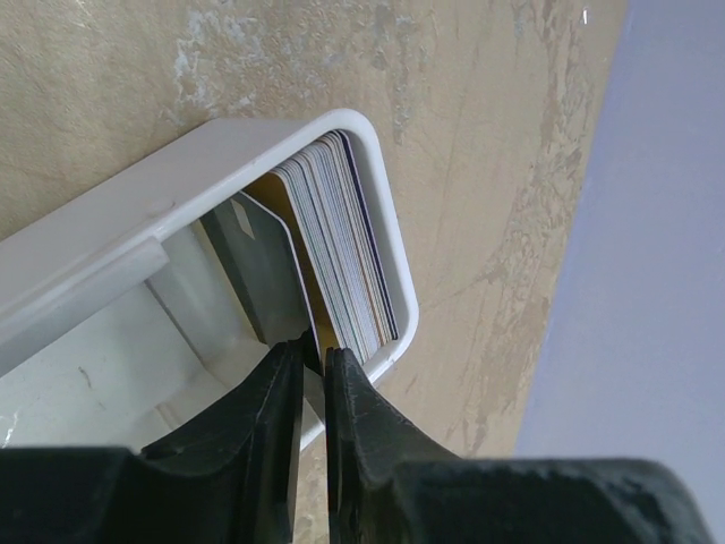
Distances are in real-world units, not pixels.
The Euclidean distance from the spot at pixel 441,294 to the spot at pixel 320,498 measures 144 mm.
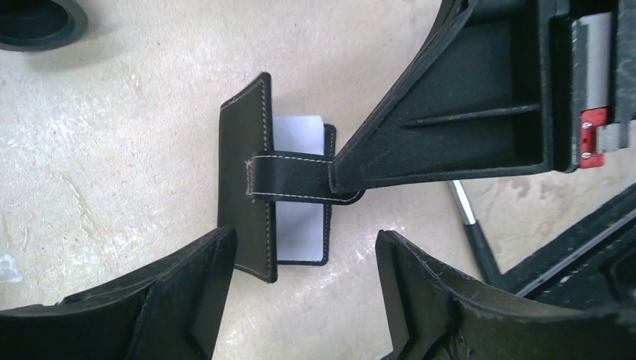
The Euclidean distance from the spot at pixel 586,19 to the spot at pixel 558,136 measures 37 mm.
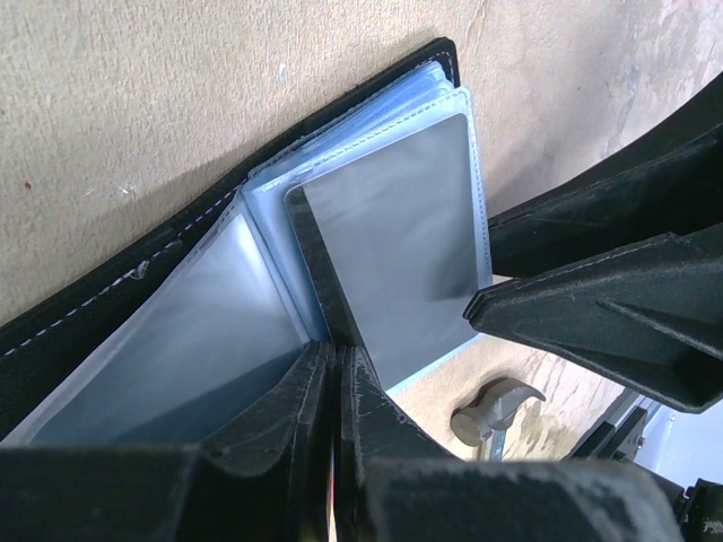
The Euclidean distance from the spot at pixel 68,85 to the spot at pixel 415,27 measures 96 mm.
